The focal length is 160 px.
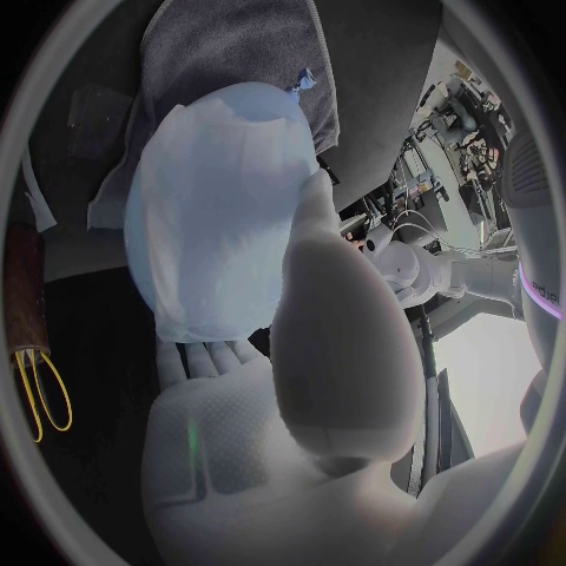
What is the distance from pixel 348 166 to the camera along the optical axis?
13.16 inches

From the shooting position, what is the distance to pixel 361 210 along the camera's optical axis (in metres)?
1.371

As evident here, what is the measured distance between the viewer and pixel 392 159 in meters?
0.358

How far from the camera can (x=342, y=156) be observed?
11.34 inches

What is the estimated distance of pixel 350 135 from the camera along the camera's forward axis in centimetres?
23.2

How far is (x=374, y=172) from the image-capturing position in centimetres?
40.8

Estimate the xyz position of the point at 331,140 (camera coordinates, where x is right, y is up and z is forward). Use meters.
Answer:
(0.091, 0.195, 0.223)

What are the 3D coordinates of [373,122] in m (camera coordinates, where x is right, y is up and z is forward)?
(0.177, 0.242, 0.207)

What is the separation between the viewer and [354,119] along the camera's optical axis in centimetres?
19.8

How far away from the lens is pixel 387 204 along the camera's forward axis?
25.97 inches

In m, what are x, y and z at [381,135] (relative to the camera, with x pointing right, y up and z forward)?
(0.224, 0.259, 0.246)

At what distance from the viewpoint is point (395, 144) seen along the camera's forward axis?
0.936 ft
